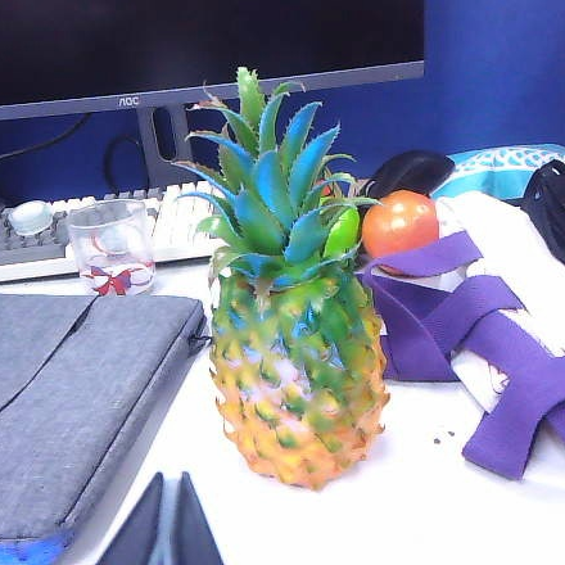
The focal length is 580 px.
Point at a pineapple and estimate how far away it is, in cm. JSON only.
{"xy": [299, 373], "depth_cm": 29.4}
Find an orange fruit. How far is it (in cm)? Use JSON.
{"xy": [399, 222], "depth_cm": 51.5}
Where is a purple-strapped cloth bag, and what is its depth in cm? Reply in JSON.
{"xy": [509, 360], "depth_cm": 33.8}
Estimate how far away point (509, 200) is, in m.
0.57
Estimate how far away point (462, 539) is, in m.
0.28
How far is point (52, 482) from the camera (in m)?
0.32
